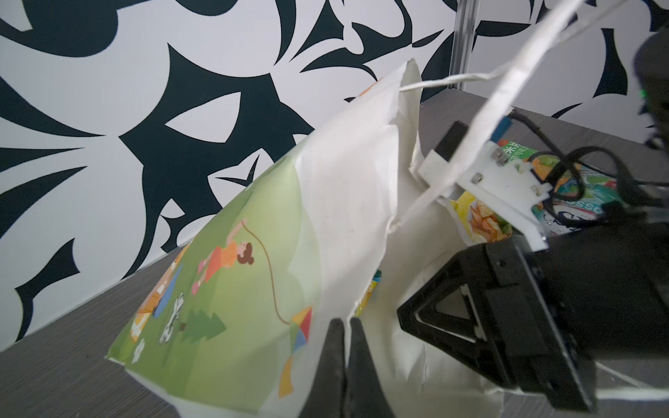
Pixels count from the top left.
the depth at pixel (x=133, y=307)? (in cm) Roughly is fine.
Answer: Approximately 36 cm
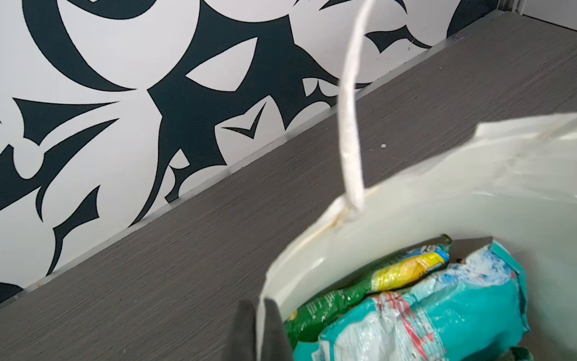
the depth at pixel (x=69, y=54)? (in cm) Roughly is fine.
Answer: Approximately 32 cm
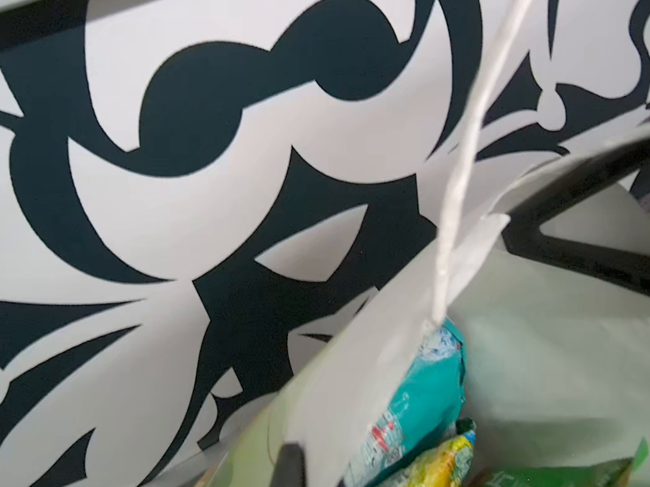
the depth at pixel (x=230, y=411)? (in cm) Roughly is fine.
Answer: Approximately 44 cm
